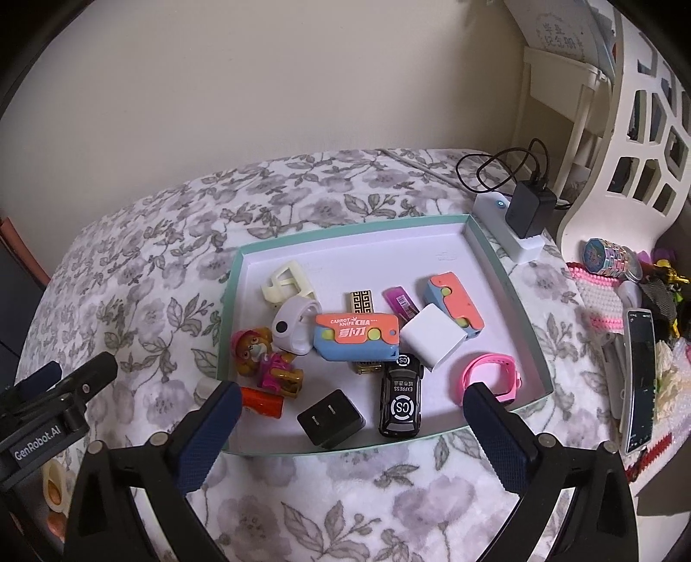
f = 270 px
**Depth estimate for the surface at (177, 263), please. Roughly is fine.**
0.34 m

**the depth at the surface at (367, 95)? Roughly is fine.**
0.40 m

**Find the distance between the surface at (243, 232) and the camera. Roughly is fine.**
0.35 m

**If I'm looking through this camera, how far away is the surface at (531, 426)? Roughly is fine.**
0.19 m

